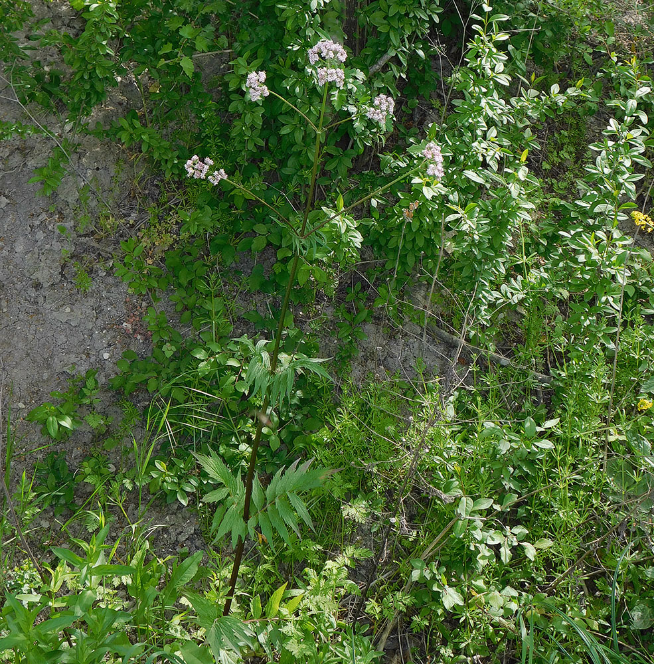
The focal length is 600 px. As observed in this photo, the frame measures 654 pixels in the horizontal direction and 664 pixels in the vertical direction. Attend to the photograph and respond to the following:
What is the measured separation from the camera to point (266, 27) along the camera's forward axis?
290 centimetres

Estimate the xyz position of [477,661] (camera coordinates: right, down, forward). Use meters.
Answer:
(0.60, 1.31, 2.39)

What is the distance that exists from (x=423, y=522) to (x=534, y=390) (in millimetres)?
982

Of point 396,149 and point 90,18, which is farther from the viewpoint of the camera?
point 396,149

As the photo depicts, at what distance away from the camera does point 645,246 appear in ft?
12.1

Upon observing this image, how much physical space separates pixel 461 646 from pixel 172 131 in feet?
9.59

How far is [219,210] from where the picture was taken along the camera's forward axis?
125 inches

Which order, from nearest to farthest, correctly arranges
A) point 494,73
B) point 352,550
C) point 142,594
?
point 142,594, point 352,550, point 494,73

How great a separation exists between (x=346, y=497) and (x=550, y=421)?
0.99 meters

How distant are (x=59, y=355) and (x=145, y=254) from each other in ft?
2.27

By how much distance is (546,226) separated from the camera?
3.29 metres

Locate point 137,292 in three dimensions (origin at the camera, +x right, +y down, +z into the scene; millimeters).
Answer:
(-981, -205, 3107)

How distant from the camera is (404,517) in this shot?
2691 mm

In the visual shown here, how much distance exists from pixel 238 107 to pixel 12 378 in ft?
5.70

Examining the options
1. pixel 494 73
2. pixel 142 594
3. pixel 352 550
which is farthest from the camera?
pixel 494 73

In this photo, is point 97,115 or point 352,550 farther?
point 97,115

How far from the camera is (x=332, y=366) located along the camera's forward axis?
3121mm

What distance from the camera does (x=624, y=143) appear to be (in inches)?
121

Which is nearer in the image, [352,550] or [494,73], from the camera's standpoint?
[352,550]

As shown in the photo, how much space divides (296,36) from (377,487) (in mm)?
2169

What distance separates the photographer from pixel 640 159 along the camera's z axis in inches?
121

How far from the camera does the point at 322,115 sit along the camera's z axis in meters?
1.86

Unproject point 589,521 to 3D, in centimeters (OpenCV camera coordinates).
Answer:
(114, 82, 259)
